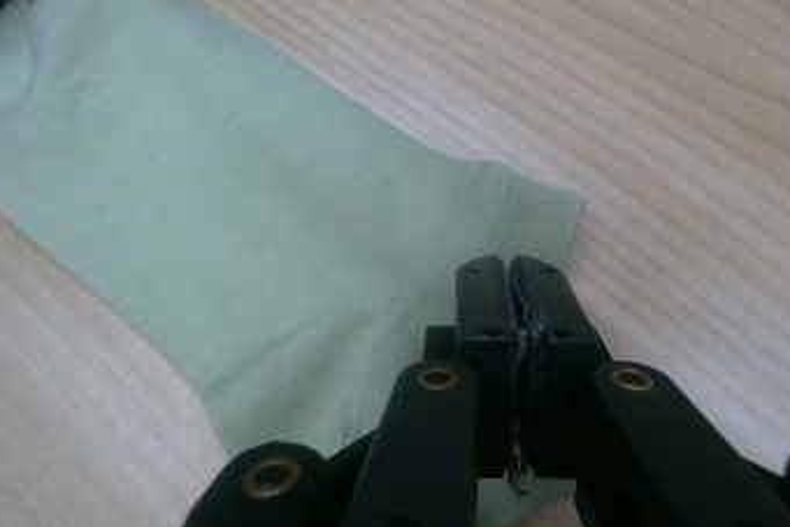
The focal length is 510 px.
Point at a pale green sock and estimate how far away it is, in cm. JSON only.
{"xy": [261, 224], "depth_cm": 10.3}
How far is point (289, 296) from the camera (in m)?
0.10
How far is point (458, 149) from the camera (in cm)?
13.2
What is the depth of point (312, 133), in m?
0.13
